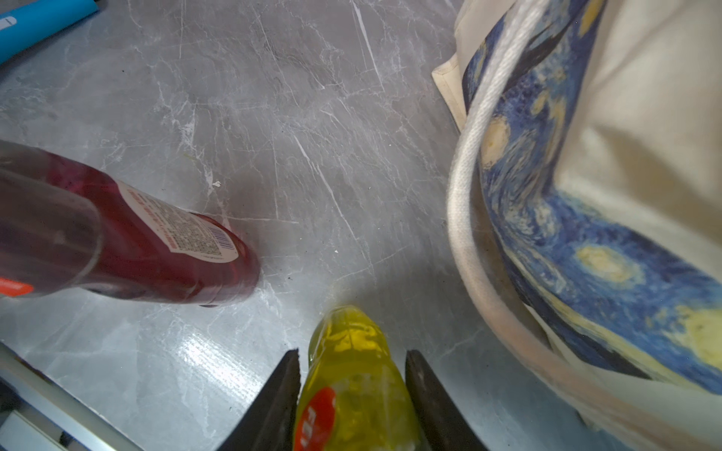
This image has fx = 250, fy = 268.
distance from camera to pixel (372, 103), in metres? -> About 0.289 metres.
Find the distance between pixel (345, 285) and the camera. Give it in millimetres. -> About 237 millimetres.
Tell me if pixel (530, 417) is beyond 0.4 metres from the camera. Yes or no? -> No.
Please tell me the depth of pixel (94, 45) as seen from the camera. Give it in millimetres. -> About 294 millimetres.
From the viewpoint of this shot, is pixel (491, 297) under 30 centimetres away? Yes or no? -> Yes.
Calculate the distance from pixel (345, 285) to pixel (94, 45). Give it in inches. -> About 15.2 inches.
